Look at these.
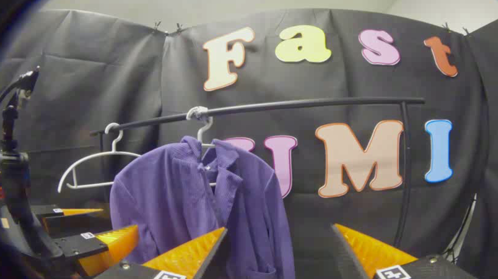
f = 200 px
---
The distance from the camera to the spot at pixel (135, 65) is 70 cm.
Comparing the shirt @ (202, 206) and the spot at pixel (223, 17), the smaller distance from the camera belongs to the shirt @ (202, 206).
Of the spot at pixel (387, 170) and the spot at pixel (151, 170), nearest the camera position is the spot at pixel (151, 170).
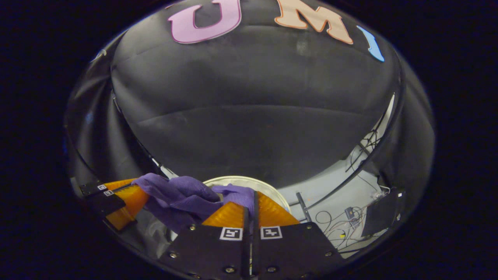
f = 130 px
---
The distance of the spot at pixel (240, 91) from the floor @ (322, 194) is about 111 cm.
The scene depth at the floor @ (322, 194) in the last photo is 88 cm.
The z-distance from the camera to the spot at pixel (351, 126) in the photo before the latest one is 64 cm.
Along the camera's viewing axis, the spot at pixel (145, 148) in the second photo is 45 cm out.
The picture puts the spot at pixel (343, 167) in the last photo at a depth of 100 cm.
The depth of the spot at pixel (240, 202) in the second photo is 11 cm.
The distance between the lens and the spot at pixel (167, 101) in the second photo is 36 cm.
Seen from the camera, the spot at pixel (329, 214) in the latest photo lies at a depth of 73 cm.
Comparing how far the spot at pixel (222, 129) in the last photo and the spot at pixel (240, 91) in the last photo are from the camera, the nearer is the spot at pixel (240, 91) in the last photo.
